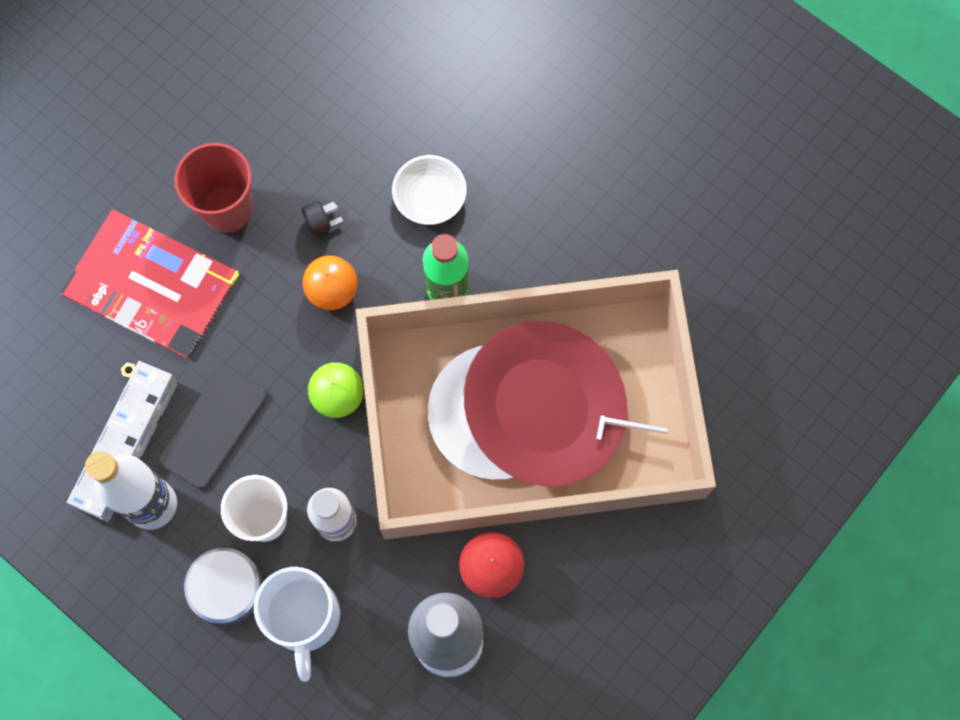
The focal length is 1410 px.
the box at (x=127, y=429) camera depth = 1.65 metres
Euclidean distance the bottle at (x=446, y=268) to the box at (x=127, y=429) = 0.42 metres
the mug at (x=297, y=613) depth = 1.63 metres
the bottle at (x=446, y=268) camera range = 1.62 metres
